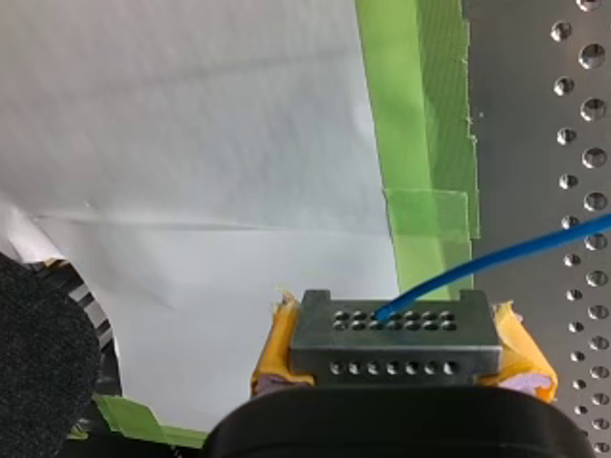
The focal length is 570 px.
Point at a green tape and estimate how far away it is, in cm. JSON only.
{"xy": [413, 31], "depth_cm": 22.0}
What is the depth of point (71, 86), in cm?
31.1
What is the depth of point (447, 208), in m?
0.26
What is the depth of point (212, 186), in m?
0.32
